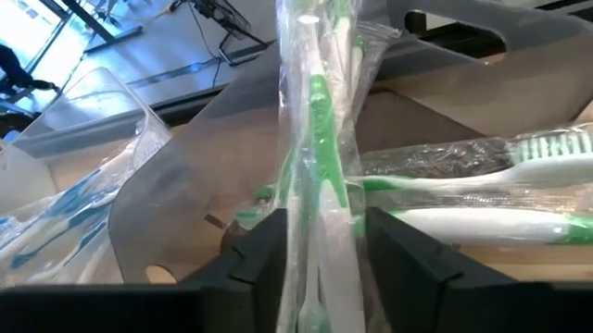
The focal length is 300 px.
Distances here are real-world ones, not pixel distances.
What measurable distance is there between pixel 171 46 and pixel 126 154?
7.942 feet

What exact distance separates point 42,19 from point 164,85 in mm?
2310

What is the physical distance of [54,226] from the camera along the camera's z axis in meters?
0.236

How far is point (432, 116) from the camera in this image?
198 mm

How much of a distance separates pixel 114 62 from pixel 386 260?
3.176 m

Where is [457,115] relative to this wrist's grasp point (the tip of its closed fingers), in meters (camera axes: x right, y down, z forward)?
(0.088, -0.051, 0.081)

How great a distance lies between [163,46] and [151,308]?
2.740m

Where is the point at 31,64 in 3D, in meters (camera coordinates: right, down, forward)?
(-2.684, -1.011, 2.942)

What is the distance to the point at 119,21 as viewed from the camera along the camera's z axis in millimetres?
3005

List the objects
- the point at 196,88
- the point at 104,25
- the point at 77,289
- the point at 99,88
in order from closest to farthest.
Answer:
the point at 77,289
the point at 99,88
the point at 196,88
the point at 104,25

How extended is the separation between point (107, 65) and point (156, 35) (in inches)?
21.31

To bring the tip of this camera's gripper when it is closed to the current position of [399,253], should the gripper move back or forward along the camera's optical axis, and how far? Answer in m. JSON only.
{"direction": "back", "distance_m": 0.033}

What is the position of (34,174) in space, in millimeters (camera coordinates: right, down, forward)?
(-272, 8, 302)

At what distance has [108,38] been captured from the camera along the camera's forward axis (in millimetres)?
2788

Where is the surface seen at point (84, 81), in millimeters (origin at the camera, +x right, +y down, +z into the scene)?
(-182, -71, 248)

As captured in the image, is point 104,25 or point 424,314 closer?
point 424,314

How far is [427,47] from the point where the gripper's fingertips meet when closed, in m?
0.162

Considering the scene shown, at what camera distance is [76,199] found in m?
0.236

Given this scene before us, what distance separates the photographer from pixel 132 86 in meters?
2.252

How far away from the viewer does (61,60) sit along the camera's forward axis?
296.5 cm

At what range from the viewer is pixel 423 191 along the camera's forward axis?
0.439ft

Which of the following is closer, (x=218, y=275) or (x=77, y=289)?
(x=77, y=289)

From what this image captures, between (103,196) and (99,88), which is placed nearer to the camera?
(103,196)

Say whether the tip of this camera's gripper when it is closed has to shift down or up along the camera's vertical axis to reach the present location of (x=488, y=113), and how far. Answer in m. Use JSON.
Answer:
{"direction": "up", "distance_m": 0.051}

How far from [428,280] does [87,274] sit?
10.57 inches

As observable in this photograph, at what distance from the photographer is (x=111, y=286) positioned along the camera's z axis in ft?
0.115

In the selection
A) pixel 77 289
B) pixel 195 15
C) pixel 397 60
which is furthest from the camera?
pixel 195 15
